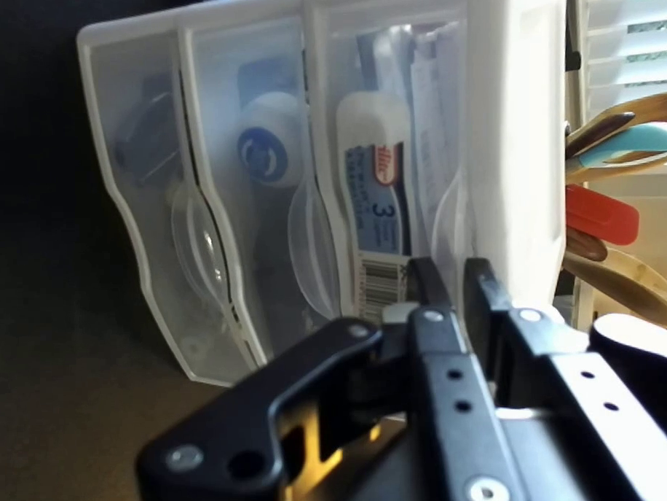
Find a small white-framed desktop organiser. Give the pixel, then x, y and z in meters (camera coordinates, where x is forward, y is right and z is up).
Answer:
[518,145], at (0.168, 0.059, 0.034)

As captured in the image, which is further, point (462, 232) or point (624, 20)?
point (624, 20)

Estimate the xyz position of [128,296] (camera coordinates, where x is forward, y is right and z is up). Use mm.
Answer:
(254, -95, -21)

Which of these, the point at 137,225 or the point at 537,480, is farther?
the point at 137,225

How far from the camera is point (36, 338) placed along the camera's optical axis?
0.215 meters

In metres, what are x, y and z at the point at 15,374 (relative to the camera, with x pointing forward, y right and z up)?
(0.208, -0.120, -0.047)

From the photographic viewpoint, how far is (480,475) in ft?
0.233

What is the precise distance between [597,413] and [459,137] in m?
0.098

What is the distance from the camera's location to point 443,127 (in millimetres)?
164

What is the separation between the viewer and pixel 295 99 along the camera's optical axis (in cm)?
18.5

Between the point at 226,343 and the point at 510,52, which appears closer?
the point at 510,52

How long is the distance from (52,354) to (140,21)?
0.136 metres

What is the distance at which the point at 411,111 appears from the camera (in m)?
0.167

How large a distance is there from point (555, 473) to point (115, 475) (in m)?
0.225

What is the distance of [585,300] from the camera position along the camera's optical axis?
54.78 inches

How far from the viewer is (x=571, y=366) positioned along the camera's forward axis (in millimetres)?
99

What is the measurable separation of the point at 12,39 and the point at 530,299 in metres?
0.222

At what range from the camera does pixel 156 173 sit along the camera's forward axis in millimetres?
231
